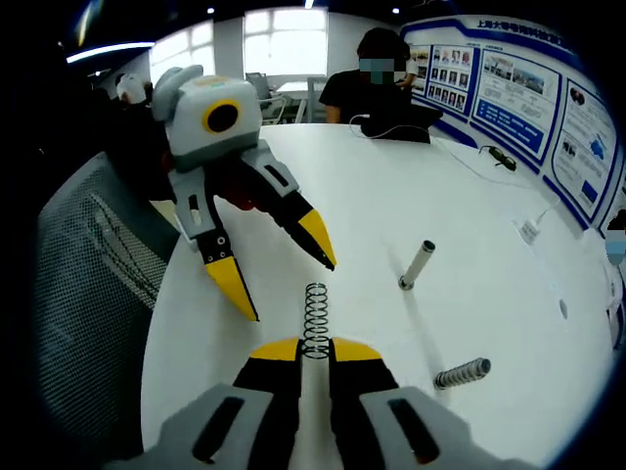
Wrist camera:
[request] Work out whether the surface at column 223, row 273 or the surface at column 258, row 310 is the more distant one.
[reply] That would be the surface at column 258, row 310.
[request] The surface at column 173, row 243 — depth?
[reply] Close to 222 mm.
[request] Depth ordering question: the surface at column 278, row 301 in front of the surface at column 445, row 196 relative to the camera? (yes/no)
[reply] yes
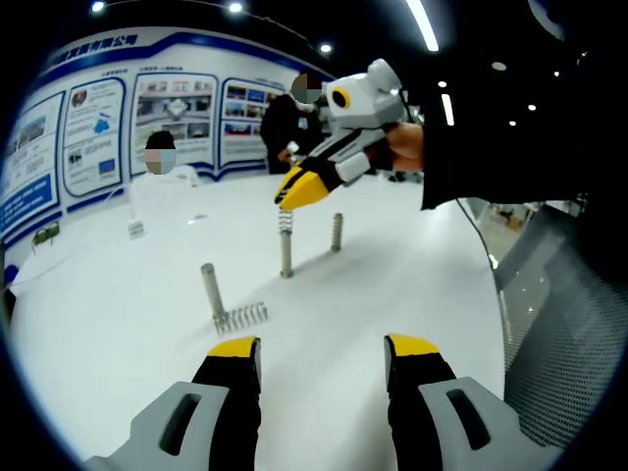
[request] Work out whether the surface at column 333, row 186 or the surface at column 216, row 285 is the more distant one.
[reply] That would be the surface at column 333, row 186.
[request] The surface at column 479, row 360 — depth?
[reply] Close to 125 mm.
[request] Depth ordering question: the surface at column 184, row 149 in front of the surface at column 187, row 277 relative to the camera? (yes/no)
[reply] no
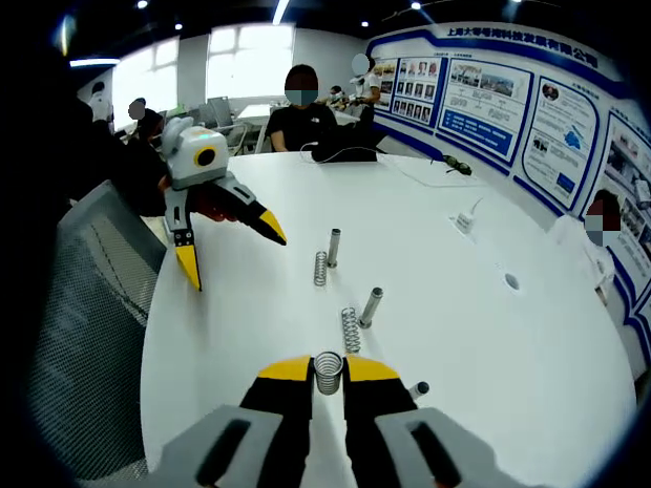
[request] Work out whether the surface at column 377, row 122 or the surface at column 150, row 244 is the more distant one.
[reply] That would be the surface at column 377, row 122.
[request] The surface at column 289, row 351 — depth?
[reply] Close to 204 mm.
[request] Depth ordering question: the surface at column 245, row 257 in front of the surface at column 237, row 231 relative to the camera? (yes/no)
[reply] yes
